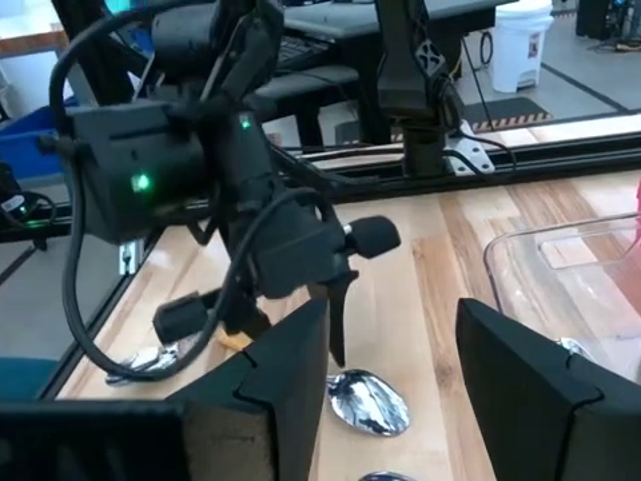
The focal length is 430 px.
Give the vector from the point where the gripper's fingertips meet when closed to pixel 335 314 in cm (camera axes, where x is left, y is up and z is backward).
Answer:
(0.7, -3.7, -22.4)

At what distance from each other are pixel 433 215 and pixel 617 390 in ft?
1.54

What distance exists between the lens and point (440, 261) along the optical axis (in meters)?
0.44

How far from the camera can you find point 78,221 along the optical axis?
24.9 centimetres

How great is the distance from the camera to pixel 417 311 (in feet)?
1.28

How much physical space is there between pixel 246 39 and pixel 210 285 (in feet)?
0.93

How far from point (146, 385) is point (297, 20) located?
95.8 cm

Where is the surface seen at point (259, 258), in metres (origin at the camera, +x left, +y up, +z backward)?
(0.034, -0.010, -0.252)

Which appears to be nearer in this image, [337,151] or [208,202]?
[208,202]

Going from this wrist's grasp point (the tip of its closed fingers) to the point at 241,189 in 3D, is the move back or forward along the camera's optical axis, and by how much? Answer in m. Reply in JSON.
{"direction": "forward", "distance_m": 0.171}

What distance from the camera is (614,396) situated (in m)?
0.06

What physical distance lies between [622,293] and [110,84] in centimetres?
56.6

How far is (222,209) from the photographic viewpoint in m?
0.29

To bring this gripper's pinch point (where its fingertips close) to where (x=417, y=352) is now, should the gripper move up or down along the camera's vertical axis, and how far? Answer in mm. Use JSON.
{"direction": "down", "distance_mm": 73}

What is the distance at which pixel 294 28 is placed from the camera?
1075 mm

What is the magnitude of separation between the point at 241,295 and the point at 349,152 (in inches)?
16.50

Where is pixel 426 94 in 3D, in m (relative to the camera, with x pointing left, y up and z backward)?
(-0.116, 0.159, -0.465)

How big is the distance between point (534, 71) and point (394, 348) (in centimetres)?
363.3

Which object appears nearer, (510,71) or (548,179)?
(548,179)

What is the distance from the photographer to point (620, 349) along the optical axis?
1.034ft

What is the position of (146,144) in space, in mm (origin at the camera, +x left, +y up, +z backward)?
(95, 53, -246)

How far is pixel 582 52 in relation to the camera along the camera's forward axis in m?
4.01

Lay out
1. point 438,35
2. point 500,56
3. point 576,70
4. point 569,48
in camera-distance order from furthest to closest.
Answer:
point 569,48 > point 576,70 > point 500,56 > point 438,35

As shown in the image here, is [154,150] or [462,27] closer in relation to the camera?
[154,150]

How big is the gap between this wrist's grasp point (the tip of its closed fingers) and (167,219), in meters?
0.19

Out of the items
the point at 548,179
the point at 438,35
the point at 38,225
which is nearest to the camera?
the point at 548,179

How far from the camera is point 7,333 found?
191.4 centimetres
